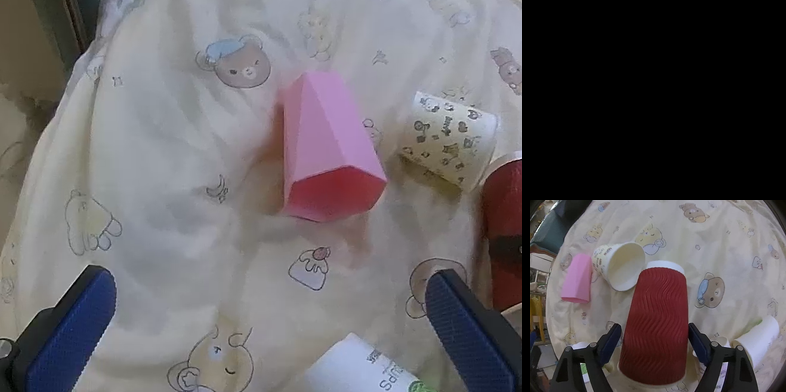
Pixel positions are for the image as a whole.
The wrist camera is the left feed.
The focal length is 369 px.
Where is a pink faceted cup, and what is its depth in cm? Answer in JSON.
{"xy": [327, 153], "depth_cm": 21.4}
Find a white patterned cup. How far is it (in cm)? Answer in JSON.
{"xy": [450, 147], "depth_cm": 24.6}
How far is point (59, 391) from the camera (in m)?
0.066
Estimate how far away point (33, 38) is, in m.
0.564
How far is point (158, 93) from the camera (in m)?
0.241
